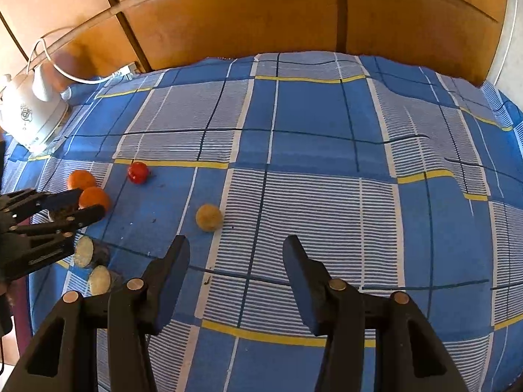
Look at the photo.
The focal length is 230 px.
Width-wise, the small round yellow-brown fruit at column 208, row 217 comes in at 2 cm.
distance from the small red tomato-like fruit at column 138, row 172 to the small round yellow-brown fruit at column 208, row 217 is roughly 11 cm
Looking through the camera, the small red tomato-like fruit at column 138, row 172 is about 24 cm away.
